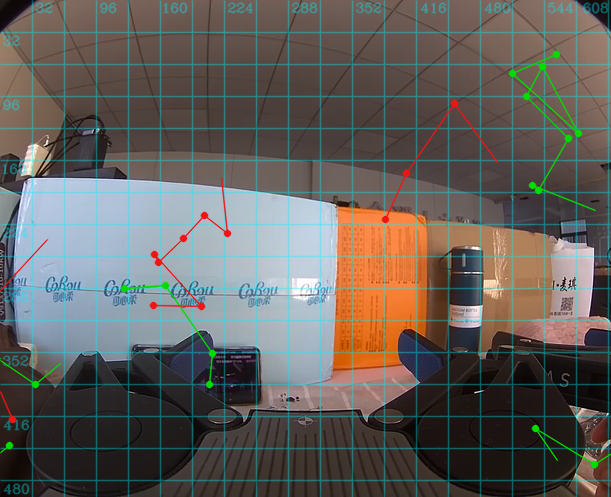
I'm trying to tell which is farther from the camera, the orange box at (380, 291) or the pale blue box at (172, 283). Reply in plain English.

The orange box is more distant.

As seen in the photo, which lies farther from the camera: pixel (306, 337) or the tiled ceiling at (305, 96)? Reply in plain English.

The tiled ceiling at (305, 96) is the more distant one.

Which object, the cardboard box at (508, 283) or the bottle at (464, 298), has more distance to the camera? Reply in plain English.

Probably the cardboard box.

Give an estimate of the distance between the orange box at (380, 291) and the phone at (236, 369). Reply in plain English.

Estimated: 11.3in.

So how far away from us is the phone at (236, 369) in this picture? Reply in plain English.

12.9in, roughly.

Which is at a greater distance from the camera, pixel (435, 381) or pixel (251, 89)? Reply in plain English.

It would be pixel (251, 89).

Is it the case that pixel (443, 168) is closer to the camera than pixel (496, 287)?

no

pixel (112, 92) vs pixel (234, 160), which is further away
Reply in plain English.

Pixel (234, 160) lies farther out.

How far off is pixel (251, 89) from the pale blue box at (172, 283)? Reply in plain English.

Just about 108.0in.

